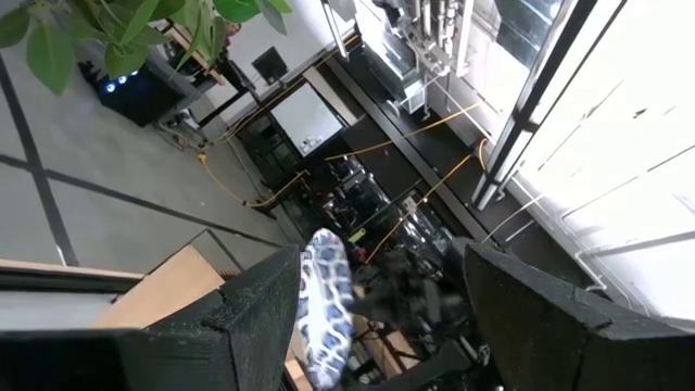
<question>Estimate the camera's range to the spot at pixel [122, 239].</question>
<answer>about 1903 millimeters</answer>
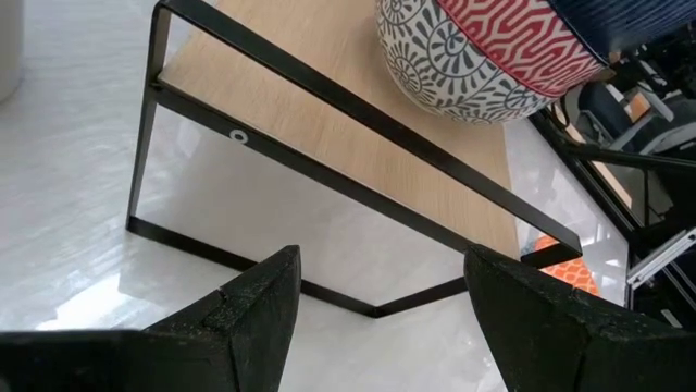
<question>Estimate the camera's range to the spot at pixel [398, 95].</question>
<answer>about 198 millimeters</answer>
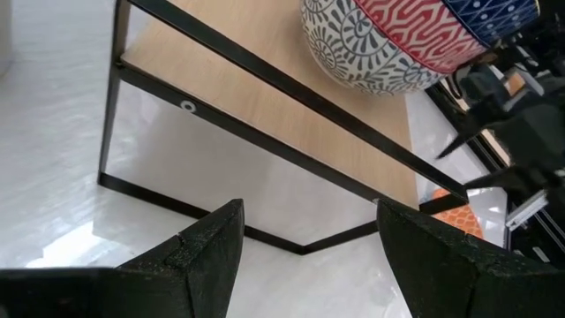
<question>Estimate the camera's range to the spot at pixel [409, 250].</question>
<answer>about 83 millimeters</answer>
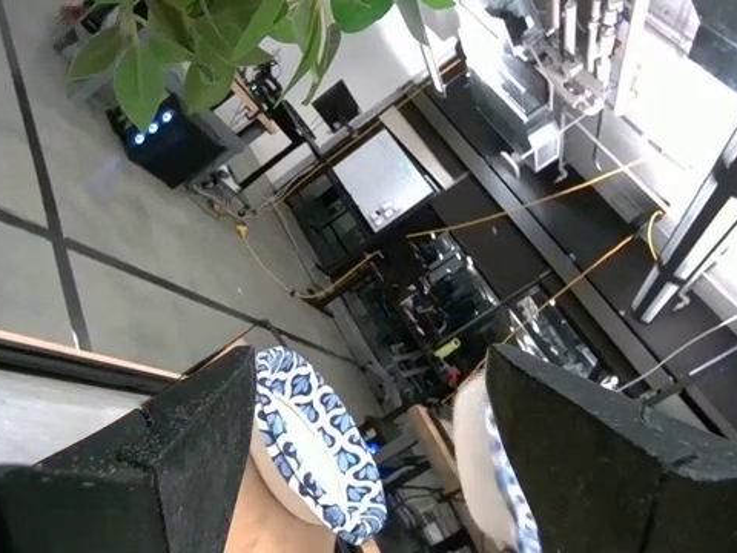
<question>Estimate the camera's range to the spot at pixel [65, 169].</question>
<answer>about 2282 millimeters</answer>
